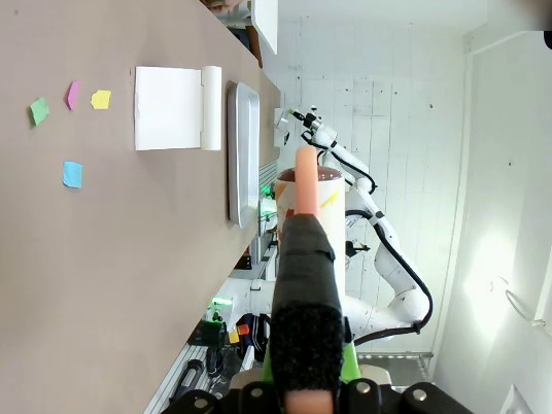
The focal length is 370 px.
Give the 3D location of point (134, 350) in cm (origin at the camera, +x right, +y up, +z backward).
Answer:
(-17.7, -17.7, -41.8)

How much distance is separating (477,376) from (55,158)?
3.56 metres

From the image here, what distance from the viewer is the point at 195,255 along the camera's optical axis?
0.66 meters

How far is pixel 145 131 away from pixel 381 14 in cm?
364.3

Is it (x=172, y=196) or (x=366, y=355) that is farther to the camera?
(x=366, y=355)

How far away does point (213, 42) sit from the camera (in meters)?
0.71

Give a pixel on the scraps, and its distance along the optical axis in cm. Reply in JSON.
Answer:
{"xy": [73, 96], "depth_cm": 29.5}

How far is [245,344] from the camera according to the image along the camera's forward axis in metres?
1.40

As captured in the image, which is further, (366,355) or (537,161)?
(366,355)

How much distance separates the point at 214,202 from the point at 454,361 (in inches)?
144.62

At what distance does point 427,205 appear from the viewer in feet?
12.50

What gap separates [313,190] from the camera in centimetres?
17.5

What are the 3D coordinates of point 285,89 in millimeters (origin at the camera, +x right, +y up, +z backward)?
(102, 1259, -3859)

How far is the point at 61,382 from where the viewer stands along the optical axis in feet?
0.89

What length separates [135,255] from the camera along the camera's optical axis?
0.43 m

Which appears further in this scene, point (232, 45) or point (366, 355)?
point (366, 355)

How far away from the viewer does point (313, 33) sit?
3.69 m

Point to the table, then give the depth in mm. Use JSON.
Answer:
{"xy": [12, 313], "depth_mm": 223}

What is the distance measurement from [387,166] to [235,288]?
3.06 m

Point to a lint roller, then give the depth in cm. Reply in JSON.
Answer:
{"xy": [310, 204], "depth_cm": 17.1}
